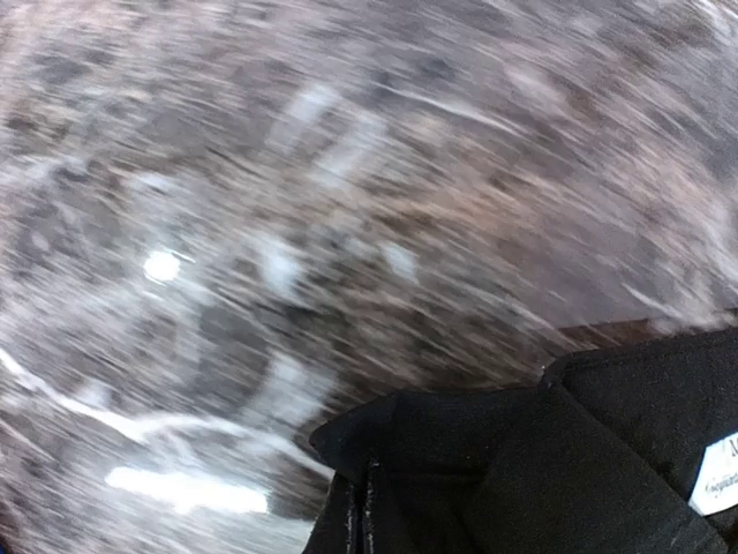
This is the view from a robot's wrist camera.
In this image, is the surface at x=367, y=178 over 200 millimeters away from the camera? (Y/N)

N

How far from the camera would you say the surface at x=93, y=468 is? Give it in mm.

About 102 millimeters

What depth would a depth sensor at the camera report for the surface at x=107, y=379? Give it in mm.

About 101 millimeters

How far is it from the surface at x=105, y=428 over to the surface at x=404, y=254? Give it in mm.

About 107 millimeters

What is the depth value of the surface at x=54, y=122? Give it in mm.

About 101 millimeters

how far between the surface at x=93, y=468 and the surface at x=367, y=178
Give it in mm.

About 128 millimeters

